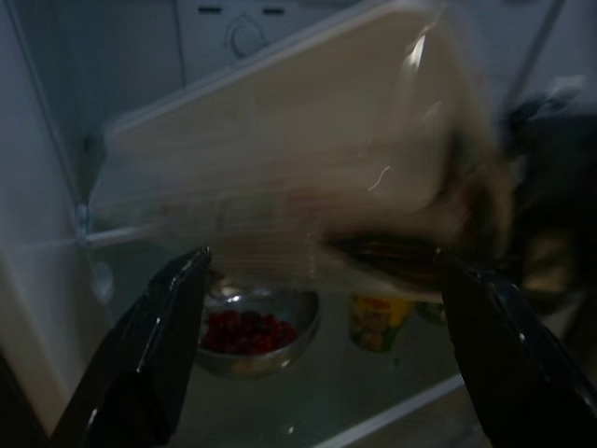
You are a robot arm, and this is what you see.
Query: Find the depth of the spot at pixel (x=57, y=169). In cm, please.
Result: 23.7 cm
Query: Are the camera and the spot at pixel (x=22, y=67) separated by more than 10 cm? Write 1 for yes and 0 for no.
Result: 1
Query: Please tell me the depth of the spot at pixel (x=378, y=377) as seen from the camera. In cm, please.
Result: 41.7 cm
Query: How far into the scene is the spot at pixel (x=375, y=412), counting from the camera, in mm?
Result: 389 mm
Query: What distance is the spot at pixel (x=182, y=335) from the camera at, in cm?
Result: 8.2 cm
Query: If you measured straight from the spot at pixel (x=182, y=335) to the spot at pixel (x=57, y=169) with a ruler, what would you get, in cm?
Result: 21.1 cm
